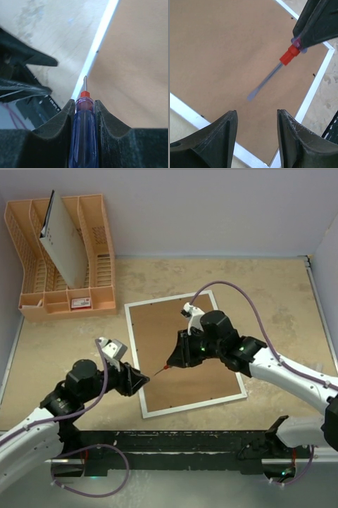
[INFO] the screwdriver located at (269, 76) ↔ the spot at (183, 88) distance: 140 mm
[INFO] the spot at (266, 118) to the spot at (294, 125) straight line: 167 mm
[INFO] dist the spot at (239, 13) to the spot at (175, 32): 130 mm
[INFO] real distance the spot at (240, 122) to the spot at (317, 25): 174 mm
[INFO] camera-to-screwdriver located at (269, 76) distance: 288 mm
